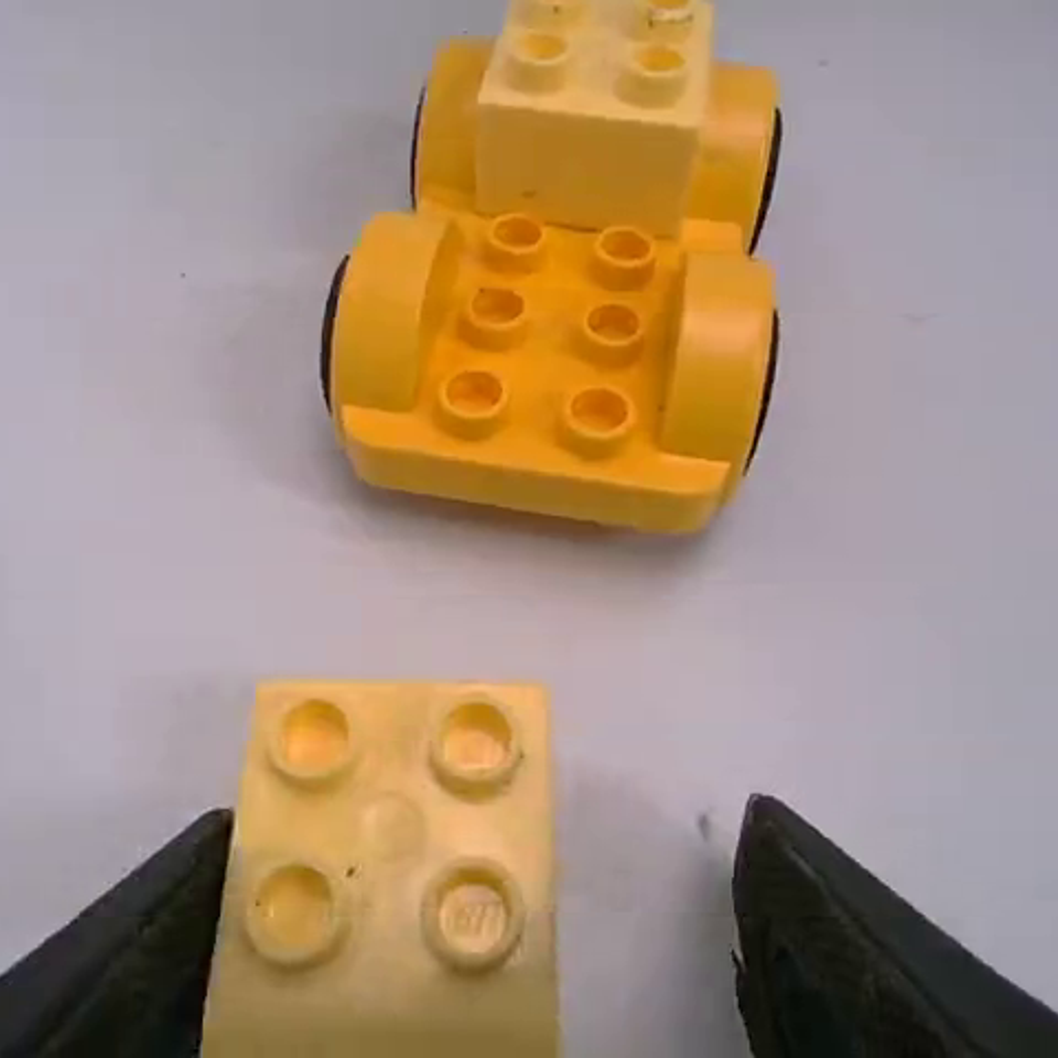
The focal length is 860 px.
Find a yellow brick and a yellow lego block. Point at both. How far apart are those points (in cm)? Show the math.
Yellow brick: at (591, 98), depth ≈ 12.1 cm
Yellow lego block: at (386, 926), depth ≈ 8.0 cm
Gap in the image plane ≈ 10.2 cm
Depth gap = 12.1 - 8.0 = 4.1 cm
Total distance = sqrt(gap in the image plane^2 + depth gap^2) = sqrt(10.2^2 + 4.1^2) = 11.0 cm
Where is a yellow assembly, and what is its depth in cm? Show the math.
Position in the image: (547, 340)
Edge pixels: (375, 216), (773, 282)
Size in pixels = sqrt((773 - 375)^2 + (282 - 216)^2) = 403 px
Physical size ≈ 5.4 cm
Depth = focal length * physical size / size in pixels = 860 * 5.4 / 403 = 11.5 cm
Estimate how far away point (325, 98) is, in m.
0.188
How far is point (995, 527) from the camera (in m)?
0.131
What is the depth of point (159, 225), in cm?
16.5
